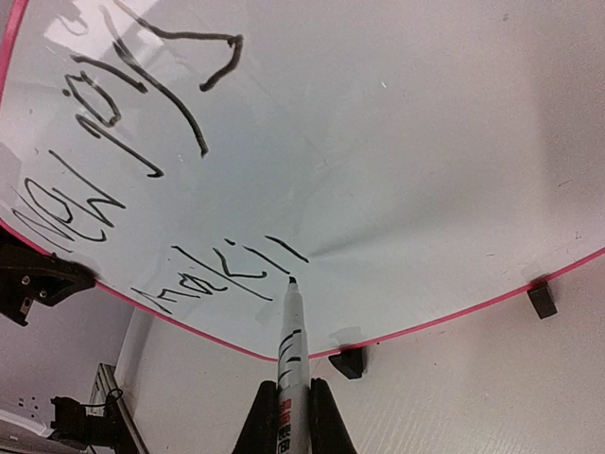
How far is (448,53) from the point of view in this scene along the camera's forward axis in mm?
78

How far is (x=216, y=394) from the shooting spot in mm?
368

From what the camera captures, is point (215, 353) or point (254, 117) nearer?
point (254, 117)

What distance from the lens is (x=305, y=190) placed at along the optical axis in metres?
0.124

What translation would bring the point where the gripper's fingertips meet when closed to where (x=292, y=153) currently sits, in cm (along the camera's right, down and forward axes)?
(-0.3, -7.7, 1.7)

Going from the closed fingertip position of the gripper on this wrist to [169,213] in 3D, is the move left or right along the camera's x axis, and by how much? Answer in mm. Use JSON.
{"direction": "left", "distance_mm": 59}

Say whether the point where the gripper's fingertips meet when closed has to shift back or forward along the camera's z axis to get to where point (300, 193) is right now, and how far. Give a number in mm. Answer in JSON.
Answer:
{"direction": "forward", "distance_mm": 31}

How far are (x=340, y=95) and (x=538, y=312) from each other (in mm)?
184

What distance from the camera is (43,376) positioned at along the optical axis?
0.538 meters

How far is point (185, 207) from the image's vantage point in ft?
0.444

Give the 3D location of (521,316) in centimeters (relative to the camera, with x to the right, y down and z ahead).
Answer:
(15.5, 6.0, 18.1)

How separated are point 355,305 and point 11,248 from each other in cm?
23.6

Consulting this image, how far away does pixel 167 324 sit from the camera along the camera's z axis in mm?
517

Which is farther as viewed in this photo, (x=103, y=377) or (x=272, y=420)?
(x=103, y=377)

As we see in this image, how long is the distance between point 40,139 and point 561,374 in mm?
313

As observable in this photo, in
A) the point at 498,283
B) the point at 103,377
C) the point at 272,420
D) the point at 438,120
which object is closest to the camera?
the point at 272,420

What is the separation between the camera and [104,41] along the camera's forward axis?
0.256 ft

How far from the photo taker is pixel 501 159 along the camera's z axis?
10.4 centimetres

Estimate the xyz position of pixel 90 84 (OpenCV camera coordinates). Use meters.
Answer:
(-0.071, -0.050, 0.089)

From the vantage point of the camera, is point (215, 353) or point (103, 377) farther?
point (103, 377)

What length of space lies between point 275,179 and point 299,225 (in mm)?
27

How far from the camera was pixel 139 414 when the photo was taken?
0.489 metres

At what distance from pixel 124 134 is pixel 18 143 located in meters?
0.063

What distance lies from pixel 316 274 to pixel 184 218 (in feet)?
0.238

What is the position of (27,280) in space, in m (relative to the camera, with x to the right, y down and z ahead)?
(-0.198, 0.038, 0.183)

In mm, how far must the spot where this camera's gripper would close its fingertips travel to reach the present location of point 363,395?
180

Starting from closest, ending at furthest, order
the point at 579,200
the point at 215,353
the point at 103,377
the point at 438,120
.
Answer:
the point at 438,120, the point at 579,200, the point at 215,353, the point at 103,377
